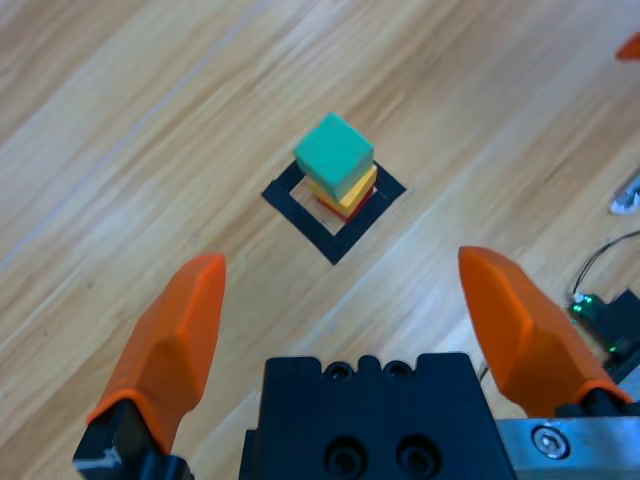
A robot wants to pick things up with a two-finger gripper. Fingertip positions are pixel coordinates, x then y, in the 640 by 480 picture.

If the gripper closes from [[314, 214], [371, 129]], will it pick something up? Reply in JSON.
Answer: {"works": true}

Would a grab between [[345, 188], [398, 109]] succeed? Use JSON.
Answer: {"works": false, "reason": "finger_hits_object"}

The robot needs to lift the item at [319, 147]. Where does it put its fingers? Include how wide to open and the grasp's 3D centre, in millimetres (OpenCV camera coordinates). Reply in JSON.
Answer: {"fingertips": [[309, 205], [365, 127]], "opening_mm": 73, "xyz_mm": [14, -58, 298]}

